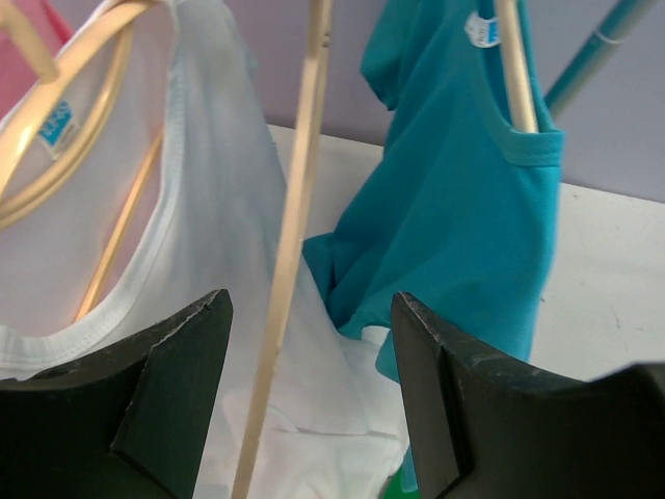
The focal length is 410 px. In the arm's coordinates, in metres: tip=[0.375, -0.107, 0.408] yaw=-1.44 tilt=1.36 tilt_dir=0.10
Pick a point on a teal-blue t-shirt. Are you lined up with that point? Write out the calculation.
Teal-blue t-shirt: at (451, 222)
Going straight down, the gripper lands at: (281, 410)
Error right in the picture ~ 0.091 m
Error up in the picture ~ 0.079 m
Picture right, in the arm's axes = (cos(yaw), sin(yaw)) = (cos(-1.44), sin(-1.44)) = (0.130, -0.991)
Picture up, in the arm's axes = (-sin(yaw), cos(yaw)) = (0.991, 0.130)
Move = error right * picture right + error up * picture up = 0.091 * (0.130, -0.991) + 0.079 * (0.991, 0.130) = (0.090, -0.080) m
New position = tip + move = (0.375, -0.107) + (0.090, -0.080) = (0.465, -0.187) m
Distance to move = sqrt(0.090**2 + (-0.080)**2) = 0.120 m
Lined up (within 0.02 m)? 0.120 >= 0.02, so no
